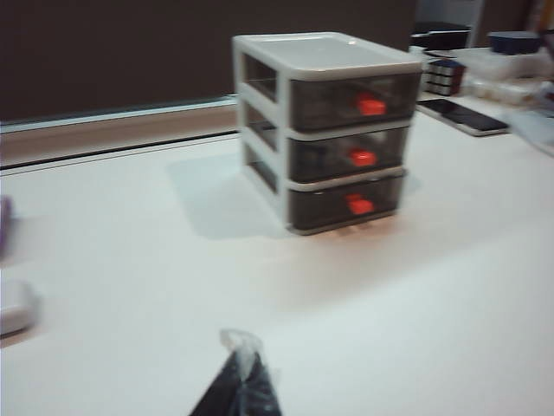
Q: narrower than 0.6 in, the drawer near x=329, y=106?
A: No.
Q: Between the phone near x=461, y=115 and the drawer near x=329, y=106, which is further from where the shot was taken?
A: phone
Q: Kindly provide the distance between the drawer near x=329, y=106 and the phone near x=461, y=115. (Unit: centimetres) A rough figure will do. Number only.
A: 46
